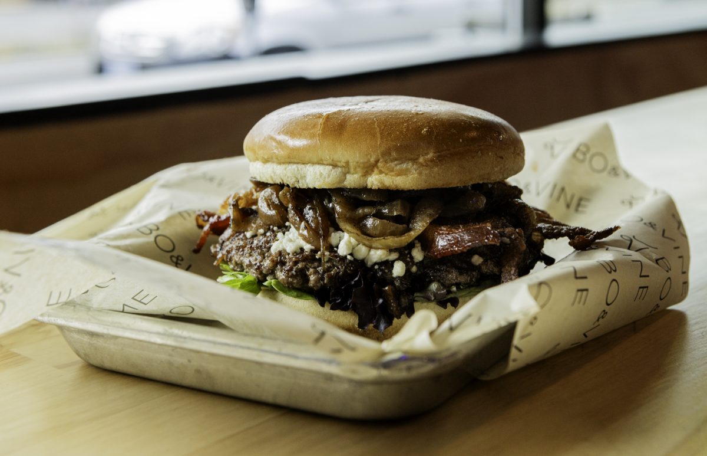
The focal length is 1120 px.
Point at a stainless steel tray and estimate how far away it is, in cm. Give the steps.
Pixel: (271, 364)
Opposite edges: (41, 318), (497, 360)
Size in the image = sqrt((497 - 41)**2 + (360 - 318)**2) = 458 px
Physical size ~ 15.7 cm
Distance = focal length * physical size / size in the image = 1120 * 15.7 / 458 = 38.4 cm
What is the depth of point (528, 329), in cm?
38.5
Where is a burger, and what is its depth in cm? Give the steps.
Pixel: (379, 212)
Opposite edges: (198, 217), (614, 229)
Size in the image = sqrt((614 - 198)**2 + (229 - 217)**2) = 416 px
Physical size ~ 16.8 cm
Distance = focal length * physical size / size in the image = 1120 * 16.8 / 416 = 45.2 cm
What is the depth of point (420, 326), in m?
0.37
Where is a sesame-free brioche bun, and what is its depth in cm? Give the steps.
Pixel: (383, 144)
Opposite edges: (243, 144), (521, 144)
Size in the image = 521 - 243 = 278 px
Physical size ~ 11.1 cm
Distance = focal length * physical size / size in the image = 1120 * 11.1 / 278 = 44.7 cm
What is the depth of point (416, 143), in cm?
43.9
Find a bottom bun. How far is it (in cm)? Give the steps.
Pixel: (352, 318)
Opposite edges: (258, 295), (445, 319)
Size in the image = sqrt((445 - 258)**2 + (319 - 295)**2) = 189 px
Physical size ~ 7.5 cm
Distance = focal length * physical size / size in the image = 1120 * 7.5 / 189 = 44.4 cm
